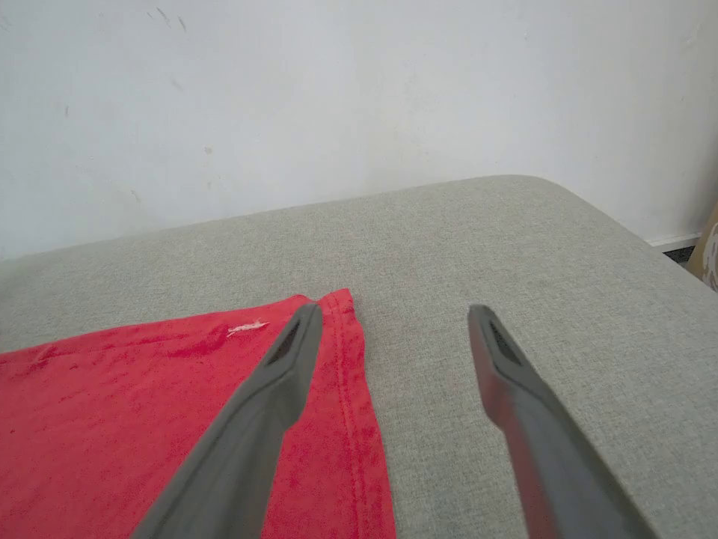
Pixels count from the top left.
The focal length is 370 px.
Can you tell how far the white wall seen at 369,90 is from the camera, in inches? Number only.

19.7

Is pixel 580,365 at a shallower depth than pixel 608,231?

Yes

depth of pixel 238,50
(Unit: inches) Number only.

18.1

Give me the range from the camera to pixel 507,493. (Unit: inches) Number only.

6.6

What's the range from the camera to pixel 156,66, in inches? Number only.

18.3

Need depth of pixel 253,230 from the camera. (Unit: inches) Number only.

15.7

